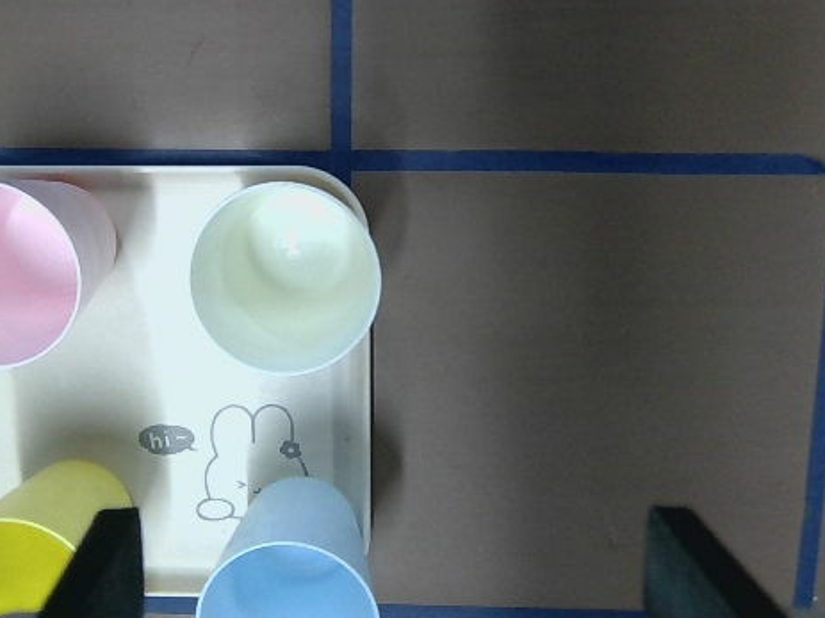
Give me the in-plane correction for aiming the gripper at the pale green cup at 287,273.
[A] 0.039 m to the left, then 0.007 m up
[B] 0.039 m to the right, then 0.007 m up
A
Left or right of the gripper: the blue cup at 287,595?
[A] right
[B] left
B
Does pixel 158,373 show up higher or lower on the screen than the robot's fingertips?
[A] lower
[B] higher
B
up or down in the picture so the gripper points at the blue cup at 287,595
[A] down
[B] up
A
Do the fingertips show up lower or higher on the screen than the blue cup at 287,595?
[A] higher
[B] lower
A
